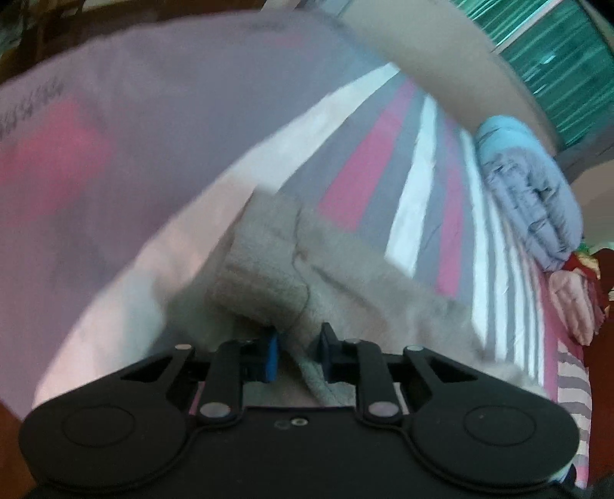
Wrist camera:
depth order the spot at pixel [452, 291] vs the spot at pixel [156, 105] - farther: The spot at pixel [452, 291]
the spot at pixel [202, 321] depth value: 211mm
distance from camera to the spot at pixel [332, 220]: 327mm
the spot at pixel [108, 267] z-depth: 187mm
